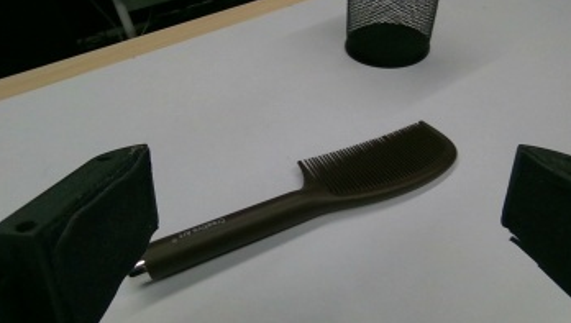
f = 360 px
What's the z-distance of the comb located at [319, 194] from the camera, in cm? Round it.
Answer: From where the picture was taken, the comb located at [319, 194] is about 21 centimeters away.
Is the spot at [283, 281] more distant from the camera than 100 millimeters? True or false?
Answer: true
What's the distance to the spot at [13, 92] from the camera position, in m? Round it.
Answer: The spot at [13, 92] appears at a camera distance of 0.35 meters.
